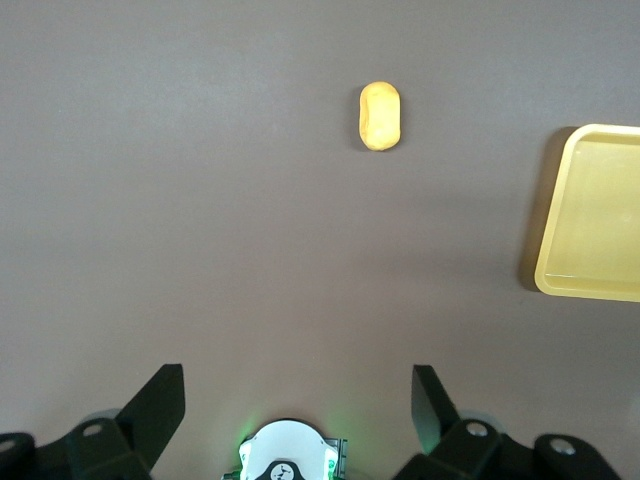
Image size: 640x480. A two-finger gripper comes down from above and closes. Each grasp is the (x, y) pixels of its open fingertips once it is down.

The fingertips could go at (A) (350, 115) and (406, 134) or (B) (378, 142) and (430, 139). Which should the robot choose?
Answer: A

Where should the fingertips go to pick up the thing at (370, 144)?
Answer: [[351, 118], [404, 115]]

